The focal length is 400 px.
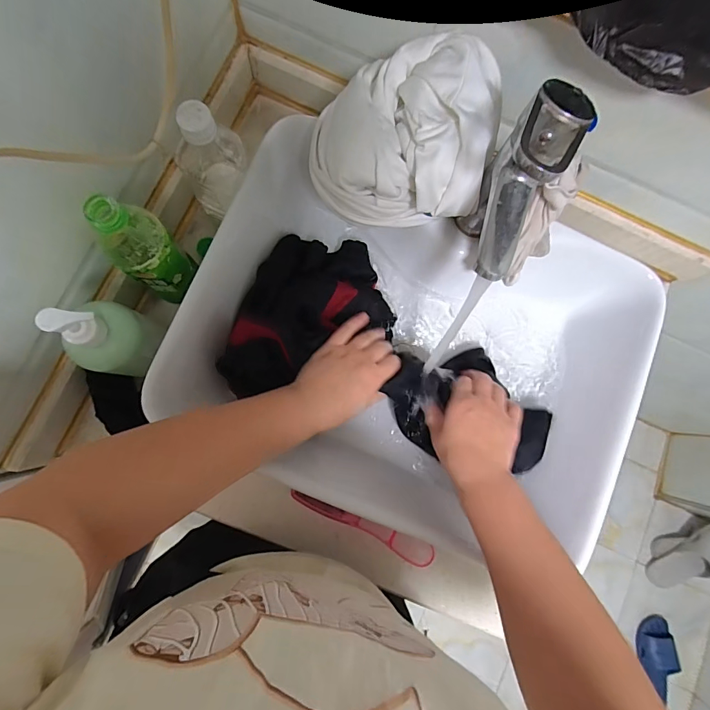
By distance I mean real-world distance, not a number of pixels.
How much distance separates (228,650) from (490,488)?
0.265 meters

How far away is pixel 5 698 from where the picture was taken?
0.154m

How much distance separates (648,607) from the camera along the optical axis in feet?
4.184

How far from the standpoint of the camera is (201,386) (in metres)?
0.420

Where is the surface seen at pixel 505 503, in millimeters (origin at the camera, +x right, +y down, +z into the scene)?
(134, 133, 356)

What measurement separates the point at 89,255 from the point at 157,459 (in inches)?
10.16

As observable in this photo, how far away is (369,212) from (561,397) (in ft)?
1.062

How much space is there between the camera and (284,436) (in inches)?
14.09

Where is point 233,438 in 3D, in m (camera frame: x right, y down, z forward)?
(-0.101, 0.070, 0.332)

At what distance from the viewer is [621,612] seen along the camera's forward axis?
131.9 centimetres

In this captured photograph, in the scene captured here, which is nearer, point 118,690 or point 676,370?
point 118,690

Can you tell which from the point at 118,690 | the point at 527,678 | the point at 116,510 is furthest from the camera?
the point at 527,678

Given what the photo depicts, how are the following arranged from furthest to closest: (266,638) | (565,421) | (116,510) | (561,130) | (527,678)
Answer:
(565,421), (527,678), (561,130), (116,510), (266,638)

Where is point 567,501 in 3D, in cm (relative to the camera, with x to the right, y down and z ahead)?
(23.2, 16.0, 43.3)

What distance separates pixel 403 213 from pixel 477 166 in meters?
0.083

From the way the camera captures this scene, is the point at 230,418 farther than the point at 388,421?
No

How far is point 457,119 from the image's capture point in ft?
1.098

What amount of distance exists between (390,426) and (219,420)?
9.13 inches

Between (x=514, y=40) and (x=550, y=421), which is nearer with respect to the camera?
(x=514, y=40)

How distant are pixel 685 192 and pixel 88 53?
0.615 m

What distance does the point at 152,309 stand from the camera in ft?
1.695

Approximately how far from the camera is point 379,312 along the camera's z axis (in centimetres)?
49.0

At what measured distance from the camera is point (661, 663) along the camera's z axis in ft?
4.013
